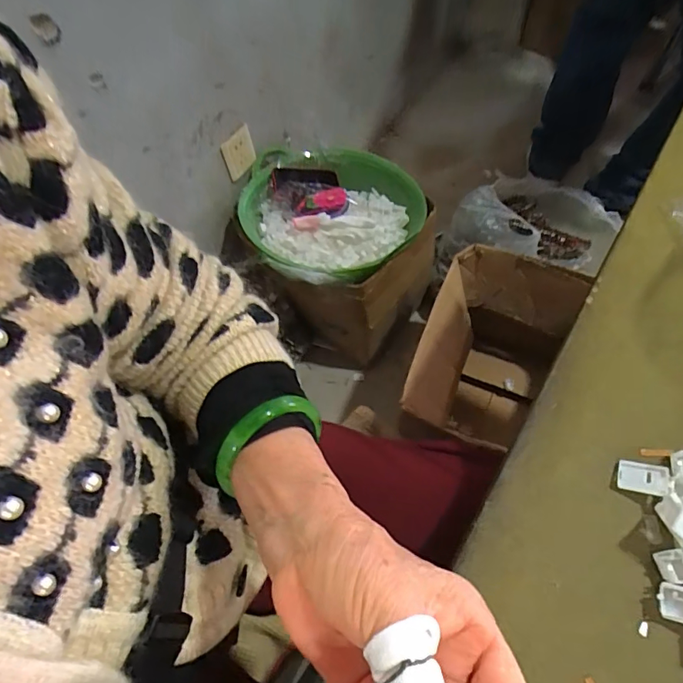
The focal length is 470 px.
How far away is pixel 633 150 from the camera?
3.901ft

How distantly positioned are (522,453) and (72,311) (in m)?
0.282

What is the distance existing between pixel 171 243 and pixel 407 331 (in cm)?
95.6

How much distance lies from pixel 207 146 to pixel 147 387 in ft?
2.318

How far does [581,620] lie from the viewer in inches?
10.62

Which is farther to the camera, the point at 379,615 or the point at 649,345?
the point at 649,345

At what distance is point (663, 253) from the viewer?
407mm

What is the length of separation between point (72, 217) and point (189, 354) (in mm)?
131

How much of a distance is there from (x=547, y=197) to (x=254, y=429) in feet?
3.508

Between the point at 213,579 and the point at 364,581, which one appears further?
the point at 213,579

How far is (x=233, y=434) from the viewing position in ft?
0.901

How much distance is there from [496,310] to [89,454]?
91.2 centimetres

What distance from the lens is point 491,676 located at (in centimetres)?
19.1

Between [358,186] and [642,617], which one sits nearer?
[642,617]

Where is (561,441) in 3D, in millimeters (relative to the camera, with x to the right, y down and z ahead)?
(152, 69, 323)

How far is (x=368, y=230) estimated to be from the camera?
0.959 meters

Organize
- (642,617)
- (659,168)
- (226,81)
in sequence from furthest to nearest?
(226,81) → (659,168) → (642,617)

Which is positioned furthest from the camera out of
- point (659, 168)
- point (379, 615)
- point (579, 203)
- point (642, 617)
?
point (579, 203)

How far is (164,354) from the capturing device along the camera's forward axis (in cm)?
30.6

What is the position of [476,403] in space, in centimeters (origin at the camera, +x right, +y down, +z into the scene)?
(31.8, 14.5, 109.2)

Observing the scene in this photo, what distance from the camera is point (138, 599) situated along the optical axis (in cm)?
24.4

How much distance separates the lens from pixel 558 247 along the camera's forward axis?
113.5 centimetres

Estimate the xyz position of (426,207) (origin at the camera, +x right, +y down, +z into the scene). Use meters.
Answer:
(0.178, -0.282, 0.978)
